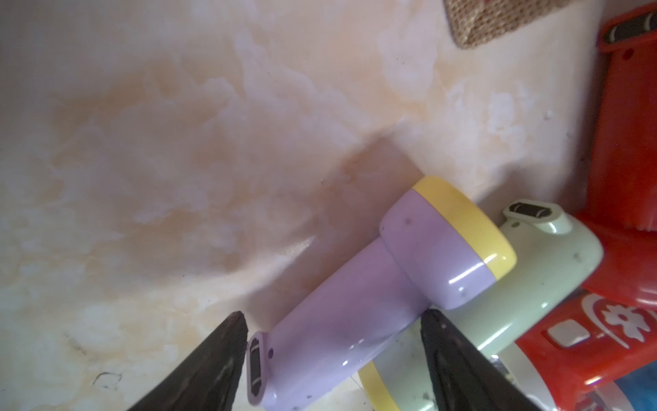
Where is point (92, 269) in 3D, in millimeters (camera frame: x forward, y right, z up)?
(101, -106, -30)

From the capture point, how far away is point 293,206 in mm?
106

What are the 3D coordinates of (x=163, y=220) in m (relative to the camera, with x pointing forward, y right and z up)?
(0.099, -0.073, -0.009)

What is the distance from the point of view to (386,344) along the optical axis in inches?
3.72

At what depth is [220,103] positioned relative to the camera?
0.291 feet

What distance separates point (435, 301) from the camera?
85mm

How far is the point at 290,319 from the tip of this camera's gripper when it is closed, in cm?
1.9

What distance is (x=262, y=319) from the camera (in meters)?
0.123

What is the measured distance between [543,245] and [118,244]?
182 mm

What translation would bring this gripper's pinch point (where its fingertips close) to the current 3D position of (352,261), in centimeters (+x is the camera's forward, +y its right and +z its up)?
(0.5, 0.9, 2.5)

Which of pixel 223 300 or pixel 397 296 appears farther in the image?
pixel 223 300

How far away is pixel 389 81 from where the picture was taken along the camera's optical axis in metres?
0.095

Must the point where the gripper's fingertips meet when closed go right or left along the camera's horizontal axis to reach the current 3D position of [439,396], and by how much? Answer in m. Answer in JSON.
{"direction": "right", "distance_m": 0.039}

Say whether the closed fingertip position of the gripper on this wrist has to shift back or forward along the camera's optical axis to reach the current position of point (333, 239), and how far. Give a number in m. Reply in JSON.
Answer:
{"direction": "forward", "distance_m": 0.019}

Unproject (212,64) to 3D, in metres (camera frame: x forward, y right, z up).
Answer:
(0.085, -0.044, 0.046)

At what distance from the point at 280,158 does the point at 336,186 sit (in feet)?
0.091

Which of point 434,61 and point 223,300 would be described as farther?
point 223,300

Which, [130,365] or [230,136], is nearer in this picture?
[230,136]

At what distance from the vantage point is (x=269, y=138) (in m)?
0.095

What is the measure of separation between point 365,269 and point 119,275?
0.111 m

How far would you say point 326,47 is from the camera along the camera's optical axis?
0.088m

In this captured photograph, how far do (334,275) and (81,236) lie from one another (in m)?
0.108

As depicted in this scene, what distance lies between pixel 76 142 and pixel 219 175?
51 mm

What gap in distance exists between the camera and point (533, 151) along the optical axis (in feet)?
0.378

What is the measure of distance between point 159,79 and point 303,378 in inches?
4.75
